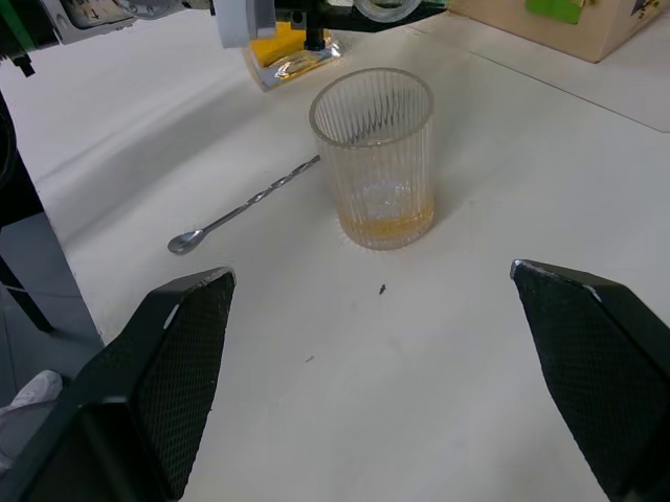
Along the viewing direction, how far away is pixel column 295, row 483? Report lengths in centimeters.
Approximately 21.0 cm.
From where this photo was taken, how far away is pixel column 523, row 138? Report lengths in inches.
The camera is 12.1 in from pixel column 523, row 138.
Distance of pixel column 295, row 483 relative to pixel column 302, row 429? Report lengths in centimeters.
About 2.6 cm apart.
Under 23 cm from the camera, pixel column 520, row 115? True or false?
False
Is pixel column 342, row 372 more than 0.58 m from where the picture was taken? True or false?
False
